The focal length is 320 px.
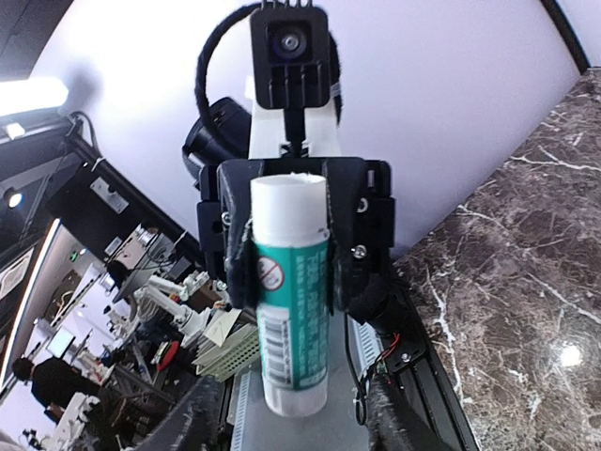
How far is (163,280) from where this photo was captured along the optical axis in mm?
1181

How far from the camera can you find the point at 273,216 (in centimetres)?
8.4

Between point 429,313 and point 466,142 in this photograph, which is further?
point 466,142

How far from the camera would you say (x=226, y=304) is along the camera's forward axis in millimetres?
858

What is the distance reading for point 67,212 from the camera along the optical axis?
66.6cm

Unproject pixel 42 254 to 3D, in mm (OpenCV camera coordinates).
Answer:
(-4097, 459, 4192)

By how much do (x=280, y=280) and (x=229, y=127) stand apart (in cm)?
16.8

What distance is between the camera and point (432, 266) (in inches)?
22.15

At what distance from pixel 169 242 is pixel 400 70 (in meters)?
0.735

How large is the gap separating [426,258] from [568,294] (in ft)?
1.003

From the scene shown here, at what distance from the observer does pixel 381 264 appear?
164mm

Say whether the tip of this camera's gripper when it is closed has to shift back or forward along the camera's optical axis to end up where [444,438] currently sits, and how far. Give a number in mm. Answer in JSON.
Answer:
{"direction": "back", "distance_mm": 38}

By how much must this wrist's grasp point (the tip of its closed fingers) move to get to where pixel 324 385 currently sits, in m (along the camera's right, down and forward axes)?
(0.011, 0.004, 0.009)

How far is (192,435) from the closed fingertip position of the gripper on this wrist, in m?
0.035

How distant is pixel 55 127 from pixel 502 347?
0.848m

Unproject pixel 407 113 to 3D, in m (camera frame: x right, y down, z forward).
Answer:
(0.228, -0.224, 0.585)

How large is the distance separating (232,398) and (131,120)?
709 millimetres

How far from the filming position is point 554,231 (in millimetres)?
376

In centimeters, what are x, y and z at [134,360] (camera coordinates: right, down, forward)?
(-175.7, 149.8, 310.0)

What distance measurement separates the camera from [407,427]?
0.069m

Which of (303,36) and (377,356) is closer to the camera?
(303,36)

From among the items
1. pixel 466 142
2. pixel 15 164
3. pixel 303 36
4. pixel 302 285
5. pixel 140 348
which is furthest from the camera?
pixel 140 348

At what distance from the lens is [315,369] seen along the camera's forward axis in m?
0.098

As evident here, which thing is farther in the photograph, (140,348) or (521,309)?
(140,348)

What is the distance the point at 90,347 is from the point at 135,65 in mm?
3172

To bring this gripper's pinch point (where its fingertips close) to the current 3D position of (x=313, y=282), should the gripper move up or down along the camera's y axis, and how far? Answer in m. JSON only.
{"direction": "up", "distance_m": 0.036}

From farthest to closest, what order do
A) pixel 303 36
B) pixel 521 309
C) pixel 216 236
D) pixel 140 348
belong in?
pixel 140 348 > pixel 521 309 > pixel 216 236 > pixel 303 36
